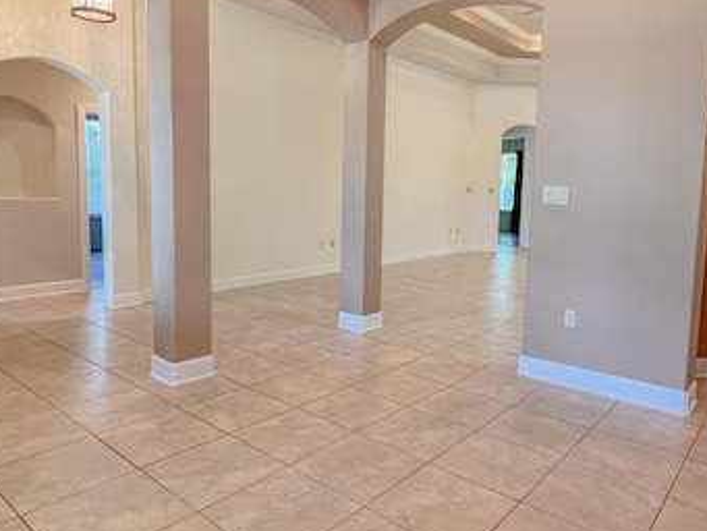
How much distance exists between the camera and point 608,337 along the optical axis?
10.9 ft

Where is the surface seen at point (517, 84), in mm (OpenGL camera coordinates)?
(3183, 3493, -9640)

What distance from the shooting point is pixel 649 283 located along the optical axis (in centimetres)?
312

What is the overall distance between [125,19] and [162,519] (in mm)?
4947

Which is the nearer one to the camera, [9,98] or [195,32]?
[195,32]

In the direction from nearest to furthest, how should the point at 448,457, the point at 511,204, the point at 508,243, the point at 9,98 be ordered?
the point at 448,457 → the point at 9,98 → the point at 508,243 → the point at 511,204

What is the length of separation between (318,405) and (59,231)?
452 cm

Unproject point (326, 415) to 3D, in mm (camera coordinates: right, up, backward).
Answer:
(-139, -871, -3095)

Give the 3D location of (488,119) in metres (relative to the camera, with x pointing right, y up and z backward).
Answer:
(2.71, 2.91, -10.02)

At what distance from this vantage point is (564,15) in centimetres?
328

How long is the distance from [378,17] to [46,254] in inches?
180

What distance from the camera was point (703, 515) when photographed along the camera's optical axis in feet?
7.07

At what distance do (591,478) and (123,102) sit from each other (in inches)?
207

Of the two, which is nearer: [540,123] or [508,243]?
[540,123]

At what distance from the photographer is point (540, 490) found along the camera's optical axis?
2339mm

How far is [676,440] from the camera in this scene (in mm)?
2787

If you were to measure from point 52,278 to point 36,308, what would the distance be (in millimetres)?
775

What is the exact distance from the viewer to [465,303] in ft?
19.7

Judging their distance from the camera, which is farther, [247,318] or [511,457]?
[247,318]

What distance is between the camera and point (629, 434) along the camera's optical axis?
9.38 feet

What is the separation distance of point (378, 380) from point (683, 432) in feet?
6.11

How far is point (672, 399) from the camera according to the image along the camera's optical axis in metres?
3.13

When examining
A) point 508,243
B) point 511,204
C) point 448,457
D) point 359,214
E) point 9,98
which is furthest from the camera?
point 511,204
